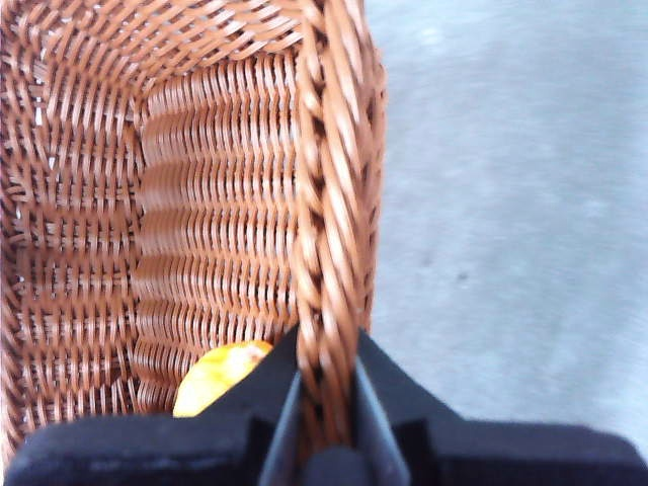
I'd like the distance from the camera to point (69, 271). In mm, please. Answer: Depth: 232 mm.
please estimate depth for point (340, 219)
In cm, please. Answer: It's 9.9 cm away.
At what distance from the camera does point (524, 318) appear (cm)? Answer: Roughly 27.0 cm.
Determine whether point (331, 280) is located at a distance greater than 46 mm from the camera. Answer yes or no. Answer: Yes
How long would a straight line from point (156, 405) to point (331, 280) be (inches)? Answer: ~6.8 in
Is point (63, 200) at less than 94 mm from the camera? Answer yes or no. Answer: No
